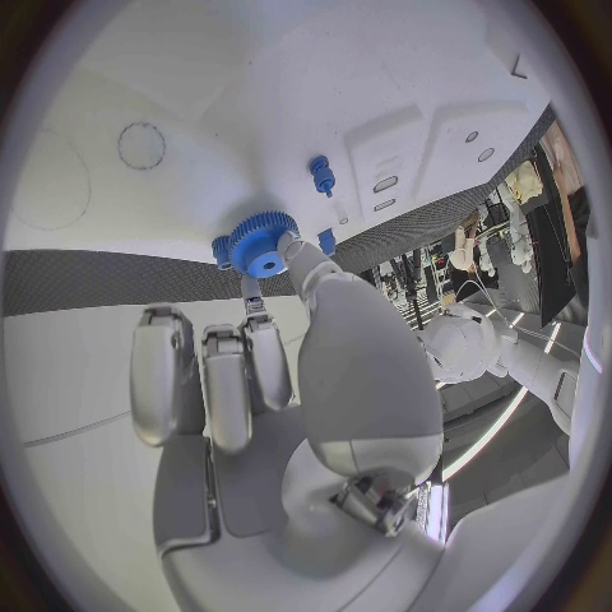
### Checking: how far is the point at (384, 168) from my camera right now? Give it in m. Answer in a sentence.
The z-distance from the camera to the point at (384, 168) is 0.111 m.

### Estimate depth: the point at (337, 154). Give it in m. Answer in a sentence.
The image puts the point at (337, 154) at a depth of 0.095 m.

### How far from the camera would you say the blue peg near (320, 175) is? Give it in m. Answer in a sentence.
The z-distance from the camera to the blue peg near (320, 175) is 0.098 m.

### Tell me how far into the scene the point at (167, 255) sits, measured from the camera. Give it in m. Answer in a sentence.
The point at (167, 255) lies at roughly 0.135 m from the camera.

